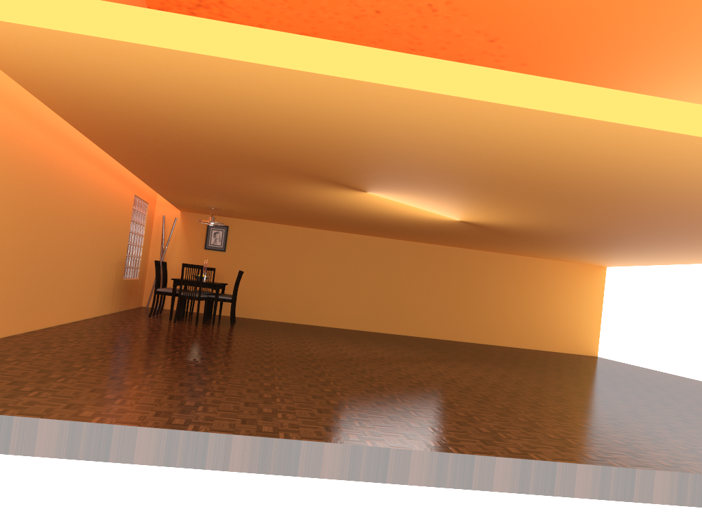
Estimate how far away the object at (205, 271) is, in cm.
872.2
